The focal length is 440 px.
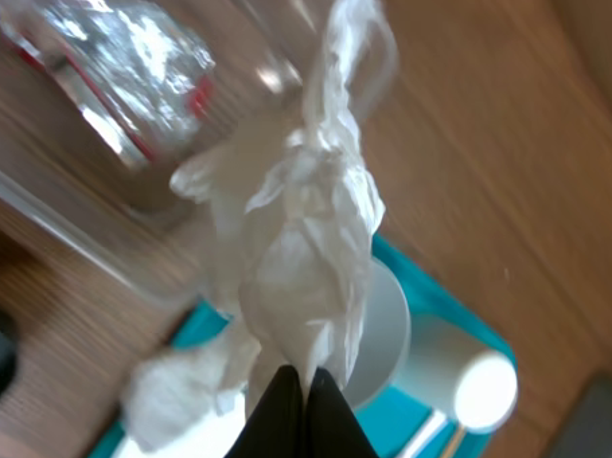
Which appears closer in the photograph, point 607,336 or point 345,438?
point 345,438

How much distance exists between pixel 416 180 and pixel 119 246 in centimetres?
23.4

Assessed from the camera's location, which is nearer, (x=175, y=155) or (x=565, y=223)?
(x=175, y=155)

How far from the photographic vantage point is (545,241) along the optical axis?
43.0 cm

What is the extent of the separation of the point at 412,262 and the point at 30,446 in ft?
0.989

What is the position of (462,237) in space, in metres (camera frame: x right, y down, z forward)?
(0.139, 0.007, 0.390)

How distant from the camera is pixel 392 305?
32.5 centimetres

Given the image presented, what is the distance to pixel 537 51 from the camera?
39.6 cm

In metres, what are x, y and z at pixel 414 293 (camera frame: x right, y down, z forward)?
(0.093, 0.055, 0.374)

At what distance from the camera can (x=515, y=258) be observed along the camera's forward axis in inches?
16.48

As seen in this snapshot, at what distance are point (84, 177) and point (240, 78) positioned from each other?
12.1 cm

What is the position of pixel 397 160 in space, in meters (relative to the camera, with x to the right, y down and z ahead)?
(0.074, -0.056, 0.355)

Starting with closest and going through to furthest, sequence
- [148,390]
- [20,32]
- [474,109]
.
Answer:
1. [20,32]
2. [148,390]
3. [474,109]

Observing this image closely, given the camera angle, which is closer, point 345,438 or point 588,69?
point 345,438

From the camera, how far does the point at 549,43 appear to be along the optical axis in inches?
15.74

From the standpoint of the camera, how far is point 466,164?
382 mm

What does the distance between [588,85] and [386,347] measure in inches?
12.90

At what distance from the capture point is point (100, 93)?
0.244 m

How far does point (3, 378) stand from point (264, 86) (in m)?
0.252

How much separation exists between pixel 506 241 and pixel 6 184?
1.312 feet

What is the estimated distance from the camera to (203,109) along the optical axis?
0.961 feet

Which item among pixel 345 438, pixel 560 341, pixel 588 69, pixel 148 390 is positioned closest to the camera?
pixel 345 438

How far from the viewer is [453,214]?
384mm
